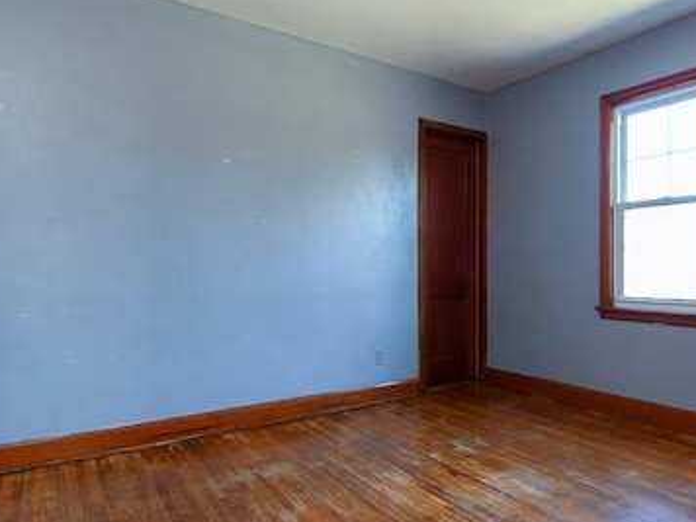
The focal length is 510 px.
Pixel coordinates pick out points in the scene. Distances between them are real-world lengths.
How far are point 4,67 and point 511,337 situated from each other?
3993 mm

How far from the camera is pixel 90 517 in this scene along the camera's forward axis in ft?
8.04

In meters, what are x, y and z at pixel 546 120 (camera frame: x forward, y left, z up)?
(4.20, -1.73, 1.21)

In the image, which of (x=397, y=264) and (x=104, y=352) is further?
(x=397, y=264)

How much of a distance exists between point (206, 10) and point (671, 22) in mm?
3143

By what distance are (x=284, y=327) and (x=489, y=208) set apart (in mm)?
2290

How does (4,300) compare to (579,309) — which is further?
(579,309)

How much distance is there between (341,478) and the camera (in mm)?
2698

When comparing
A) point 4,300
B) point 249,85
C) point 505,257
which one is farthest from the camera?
point 505,257

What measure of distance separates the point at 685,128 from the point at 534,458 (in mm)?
2454

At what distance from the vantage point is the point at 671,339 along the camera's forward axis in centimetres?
315

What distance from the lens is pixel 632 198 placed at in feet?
11.5

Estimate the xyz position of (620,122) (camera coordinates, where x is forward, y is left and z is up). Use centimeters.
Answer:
(361, -209, 106)

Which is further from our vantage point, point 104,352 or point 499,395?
point 499,395

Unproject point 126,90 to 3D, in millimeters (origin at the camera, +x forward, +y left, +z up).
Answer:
(3427, 1291, 1021)

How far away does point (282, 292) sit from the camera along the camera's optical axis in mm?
3886

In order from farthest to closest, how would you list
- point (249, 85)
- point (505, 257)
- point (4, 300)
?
1. point (505, 257)
2. point (249, 85)
3. point (4, 300)

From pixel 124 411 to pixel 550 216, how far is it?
3419mm

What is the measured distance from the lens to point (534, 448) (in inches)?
115

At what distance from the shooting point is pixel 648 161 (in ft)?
11.2

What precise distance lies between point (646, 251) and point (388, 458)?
7.74 ft

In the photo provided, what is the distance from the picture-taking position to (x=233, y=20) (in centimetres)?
374

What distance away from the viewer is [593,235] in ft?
12.2
